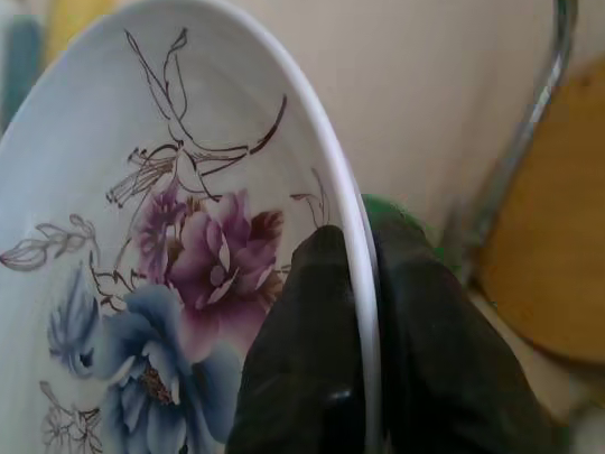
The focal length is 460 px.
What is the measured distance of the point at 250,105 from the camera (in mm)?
124

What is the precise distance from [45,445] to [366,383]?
5.86 inches

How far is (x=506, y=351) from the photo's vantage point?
0.203 ft

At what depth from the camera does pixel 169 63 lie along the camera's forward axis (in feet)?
0.47

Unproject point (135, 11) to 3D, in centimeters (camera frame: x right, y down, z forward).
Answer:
(-5.1, -6.6, 13.8)

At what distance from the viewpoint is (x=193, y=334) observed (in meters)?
0.13

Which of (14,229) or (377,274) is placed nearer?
(377,274)

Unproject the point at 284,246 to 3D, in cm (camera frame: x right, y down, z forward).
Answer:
(-0.5, 0.5, 11.7)

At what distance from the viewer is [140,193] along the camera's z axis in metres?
0.17

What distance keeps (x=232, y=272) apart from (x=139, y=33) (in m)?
0.08

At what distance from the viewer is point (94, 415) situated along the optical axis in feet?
0.50

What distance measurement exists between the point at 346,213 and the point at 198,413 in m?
0.08

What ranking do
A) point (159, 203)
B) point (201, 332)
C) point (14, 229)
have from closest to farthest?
point (201, 332), point (159, 203), point (14, 229)

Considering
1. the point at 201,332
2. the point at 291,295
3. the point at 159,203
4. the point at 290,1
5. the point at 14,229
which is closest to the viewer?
the point at 291,295

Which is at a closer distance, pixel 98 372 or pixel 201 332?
pixel 201 332

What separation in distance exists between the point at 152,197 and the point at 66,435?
0.09 metres

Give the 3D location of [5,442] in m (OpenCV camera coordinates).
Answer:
(-0.108, 0.078, 0.173)

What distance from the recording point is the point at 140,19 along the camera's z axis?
0.457 ft

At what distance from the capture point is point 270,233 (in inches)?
4.78

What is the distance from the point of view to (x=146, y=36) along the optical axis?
14.3cm

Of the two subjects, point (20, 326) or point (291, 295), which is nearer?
point (291, 295)

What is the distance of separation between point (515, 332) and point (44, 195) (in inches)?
14.84
